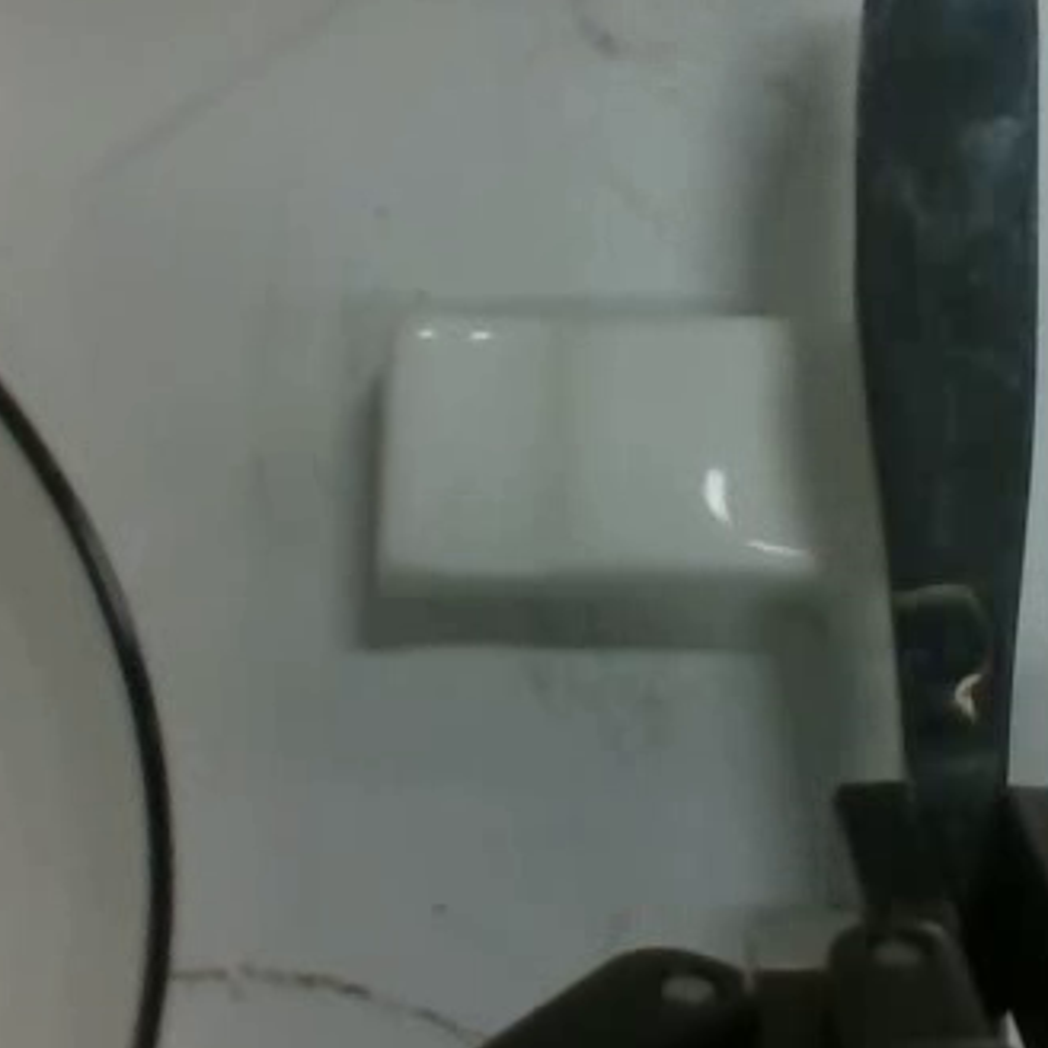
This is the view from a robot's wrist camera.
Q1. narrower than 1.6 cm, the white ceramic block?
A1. No.

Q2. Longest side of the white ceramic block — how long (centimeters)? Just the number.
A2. 4.9

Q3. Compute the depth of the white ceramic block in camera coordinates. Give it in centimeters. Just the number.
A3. 20.8

